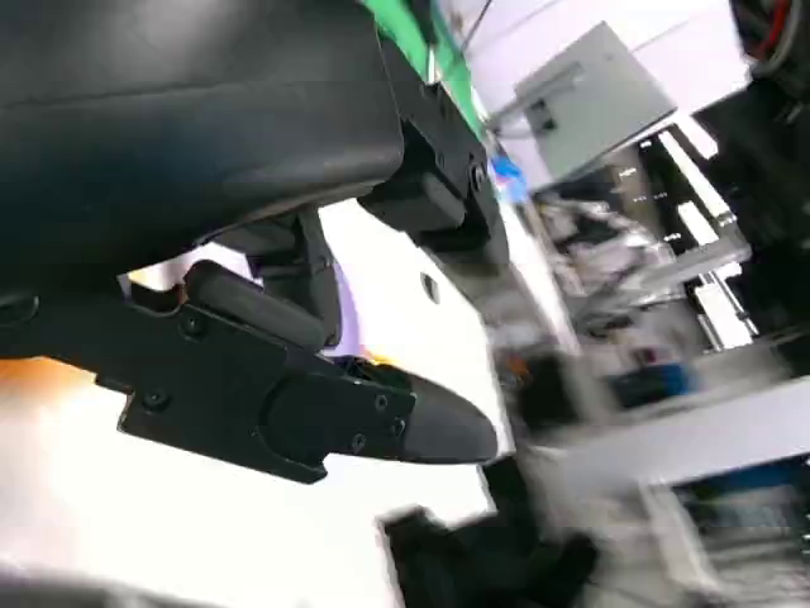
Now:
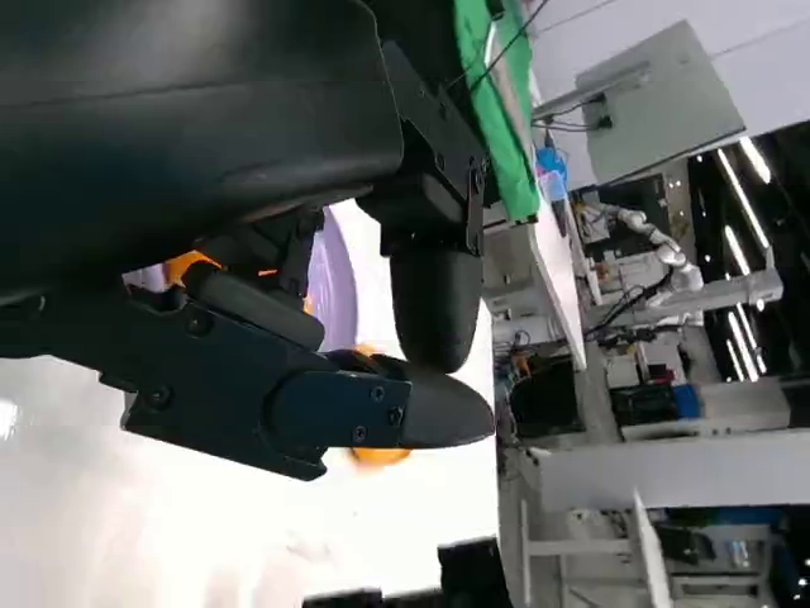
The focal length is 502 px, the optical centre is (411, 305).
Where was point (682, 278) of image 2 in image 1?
[652, 256]
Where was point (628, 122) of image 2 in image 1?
[569, 121]
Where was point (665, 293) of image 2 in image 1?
[638, 274]
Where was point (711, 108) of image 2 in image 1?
[642, 95]
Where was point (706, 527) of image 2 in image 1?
[727, 496]
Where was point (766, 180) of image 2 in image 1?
[713, 153]
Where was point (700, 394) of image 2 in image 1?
[694, 368]
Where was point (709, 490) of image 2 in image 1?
[720, 456]
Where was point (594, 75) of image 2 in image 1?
[530, 83]
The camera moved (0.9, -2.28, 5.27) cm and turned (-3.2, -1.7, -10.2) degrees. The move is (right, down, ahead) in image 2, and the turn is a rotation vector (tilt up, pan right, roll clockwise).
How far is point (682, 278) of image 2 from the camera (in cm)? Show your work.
Match in image 1: (652, 256)
Lens distortion: small
Corrected for the turn = (652, 256) rotated by (3.2, 1.7, 10.2) degrees = (679, 273)
Parallax in y = 273 - 278 = -5 px, too small to triangulate
Depth by eye: about 216.8 cm
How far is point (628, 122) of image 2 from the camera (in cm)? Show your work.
Match in image 1: (569, 121)
Lens distortion: small
Corrected for the turn = (569, 121) rotated by (3.2, 1.7, 10.2) degrees = (623, 120)
Parallax in x = 623 - 628 = -5 px, too small to triangulate
Depth by eye: about 139.4 cm
